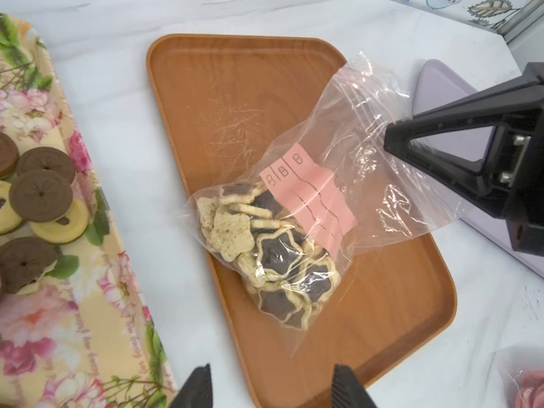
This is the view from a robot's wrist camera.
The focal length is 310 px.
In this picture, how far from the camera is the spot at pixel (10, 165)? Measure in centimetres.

18.4 centimeters.

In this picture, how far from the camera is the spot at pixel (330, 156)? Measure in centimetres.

20.1 centimeters.

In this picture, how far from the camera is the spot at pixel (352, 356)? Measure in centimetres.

23.9 centimeters.

